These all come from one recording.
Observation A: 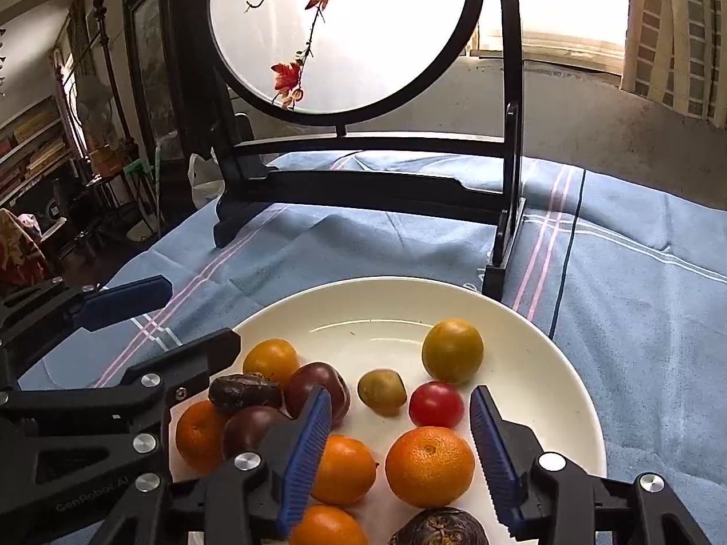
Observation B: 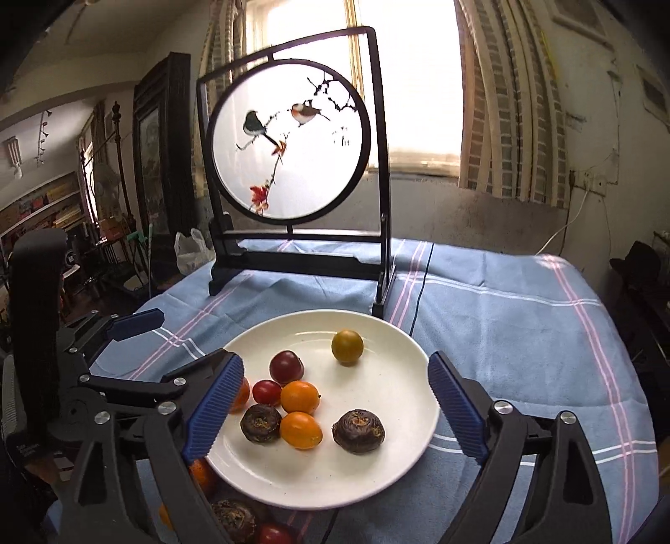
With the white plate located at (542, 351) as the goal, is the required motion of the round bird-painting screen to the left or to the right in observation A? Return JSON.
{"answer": "right"}
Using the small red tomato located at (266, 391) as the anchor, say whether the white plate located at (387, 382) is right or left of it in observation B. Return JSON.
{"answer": "right"}
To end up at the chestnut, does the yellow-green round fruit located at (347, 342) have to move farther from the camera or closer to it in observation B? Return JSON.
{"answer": "closer"}
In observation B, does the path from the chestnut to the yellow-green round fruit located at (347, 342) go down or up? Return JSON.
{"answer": "up"}
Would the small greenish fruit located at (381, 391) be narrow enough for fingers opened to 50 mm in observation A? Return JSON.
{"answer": true}
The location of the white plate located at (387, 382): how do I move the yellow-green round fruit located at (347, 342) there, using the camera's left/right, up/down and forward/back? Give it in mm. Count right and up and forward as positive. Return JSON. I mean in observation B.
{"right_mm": 44, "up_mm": -42, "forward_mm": -20}
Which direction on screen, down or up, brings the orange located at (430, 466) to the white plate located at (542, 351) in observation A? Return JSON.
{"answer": "up"}
